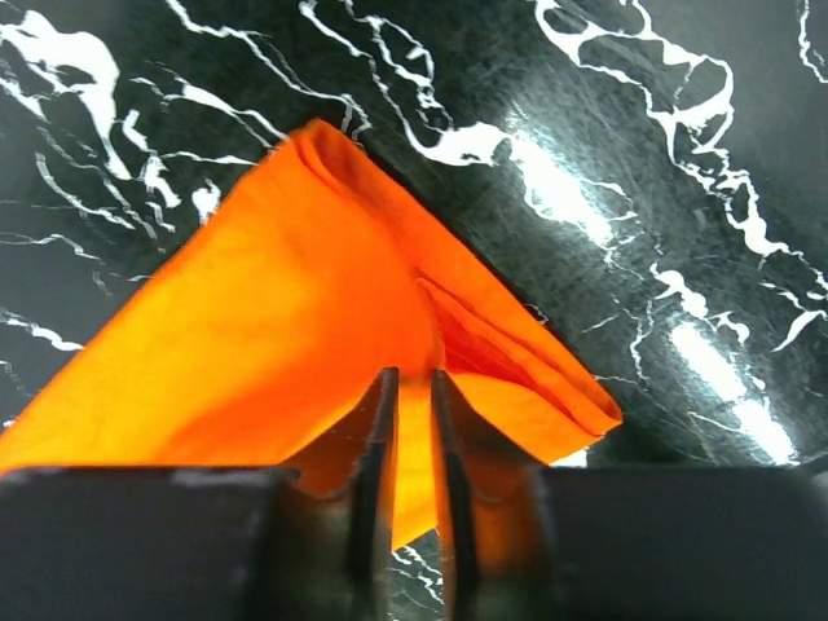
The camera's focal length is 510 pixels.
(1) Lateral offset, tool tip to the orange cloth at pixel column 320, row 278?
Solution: Best guess: 3.7cm left.
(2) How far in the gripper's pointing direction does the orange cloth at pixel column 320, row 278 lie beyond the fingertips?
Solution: 6.0cm along the approach axis.
